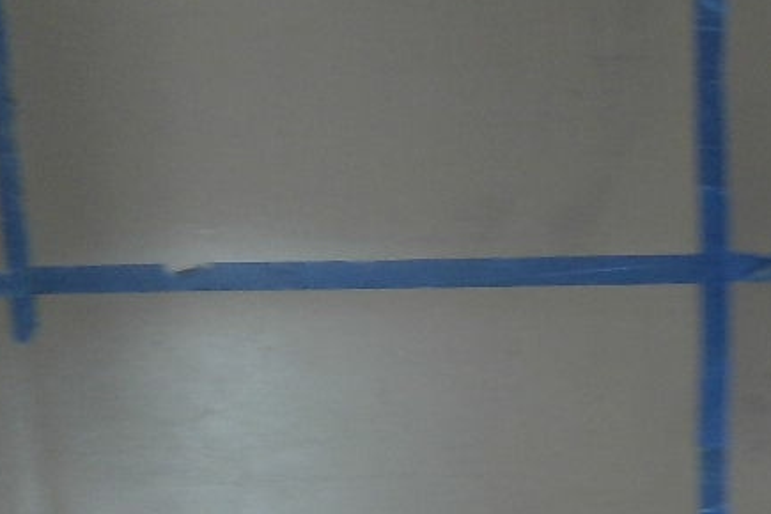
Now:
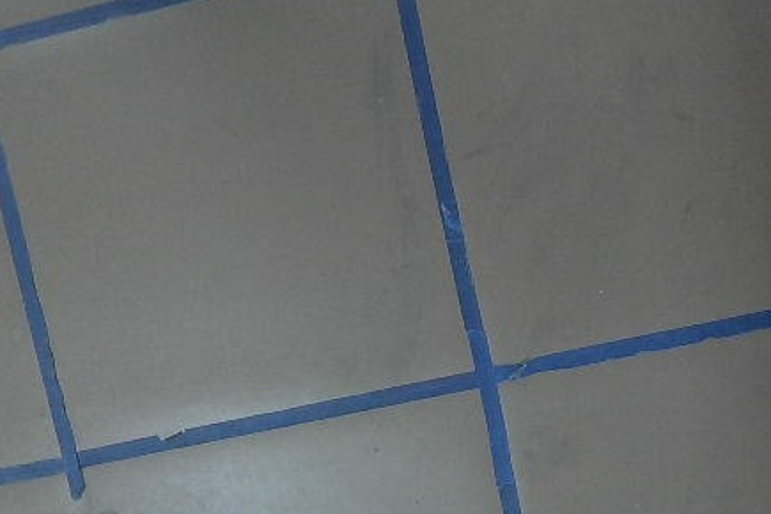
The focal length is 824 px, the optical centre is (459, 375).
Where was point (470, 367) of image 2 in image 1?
[692, 248]
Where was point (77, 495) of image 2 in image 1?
[21, 335]
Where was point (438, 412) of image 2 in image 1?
[628, 306]
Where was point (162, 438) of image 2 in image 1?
[171, 270]
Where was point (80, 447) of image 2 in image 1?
[38, 262]
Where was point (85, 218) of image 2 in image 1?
out of view
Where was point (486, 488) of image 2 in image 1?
[678, 441]
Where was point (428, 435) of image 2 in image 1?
[603, 340]
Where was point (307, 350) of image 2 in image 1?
[435, 167]
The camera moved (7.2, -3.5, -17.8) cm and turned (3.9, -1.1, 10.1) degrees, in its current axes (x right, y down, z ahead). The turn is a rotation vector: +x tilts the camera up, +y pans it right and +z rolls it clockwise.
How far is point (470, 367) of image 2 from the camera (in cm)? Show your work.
In image 1: (692, 248)
Lens distortion: small
With the camera's turn undone = (692, 248) rotated by (-3.9, 1.1, -10.1) degrees = (686, 264)
Parallax in x = 686 − 470 = 216 px
Pixels from centre = 686 − 459 = 227 px
Depth = (focal length × move right − pixels from centre × move ahead) ÷ parallax = (824 × 7.2 − 227 × (-17.8)) ÷ 216 = (5932.8 − (-4040.6)) ÷ 216 = 9973.4 ÷ 216 = 46.2 cm
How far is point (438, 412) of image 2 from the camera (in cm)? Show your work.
In image 1: (628, 306)
Lens distortion: small
With the camera's turn undone = (628, 306) rotated by (-3.9, 1.1, -10.1) degrees = (634, 332)
Parallax in x = 634 − 438 = 196 px
Pixels from centre = 634 − 459 = 175 px
Depth = (focal length × move right − pixels from centre × move ahead) ÷ parallax = (824 × 7.2 − 175 × (-17.8)) ÷ 196 = (5932.8 − (-3115)) ÷ 196 = 9047.8 ÷ 196 = 46.2 cm
